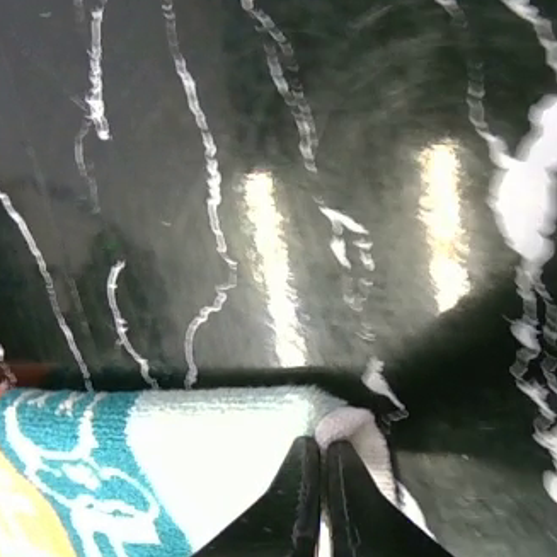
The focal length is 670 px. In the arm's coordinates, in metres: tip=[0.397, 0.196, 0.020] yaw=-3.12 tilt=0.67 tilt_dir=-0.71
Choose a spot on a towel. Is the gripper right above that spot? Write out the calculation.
Towel: at (21, 477)
Spot straight below the gripper: (346, 433)
Error right in the image ≈ -0.111 m
Error up in the image ≈ -0.042 m
Image right, in the arm's axes = (cos(yaw), sin(yaw)) = (cos(-3.12), sin(-3.12)) = (-1.000, -0.022)
Image up, in the arm's axes = (-sin(yaw), cos(yaw)) = (0.022, -1.000)
Move = error right · image right + error up · image up = -0.111 · (-1.000, -0.022) + (-0.042) · (0.022, -1.000) = (0.110, 0.044) m
Target = tip + move = (0.397, 0.196) + (0.110, 0.044) = (0.507, 0.240) m
Length of the move = √(0.110² + 0.044²) = 0.118 m
Lined up (within 0.02 m)? 0.118 ≥ 0.02, so no
